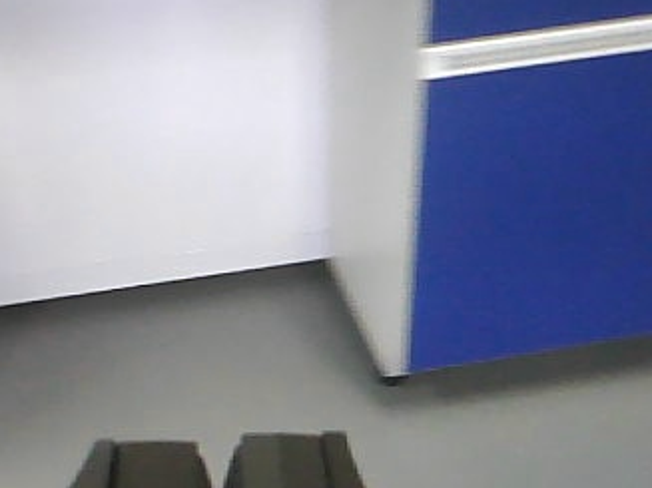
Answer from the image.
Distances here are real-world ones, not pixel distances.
Measured point to point, point x=86, y=387 and point x=495, y=261 are 0.58 meters apart.
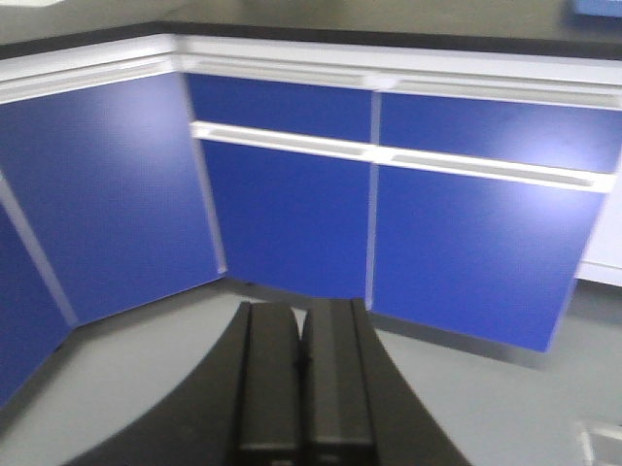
Measured point to point, point x=576, y=292 and point x=229, y=242 are 0.94 meters apart.
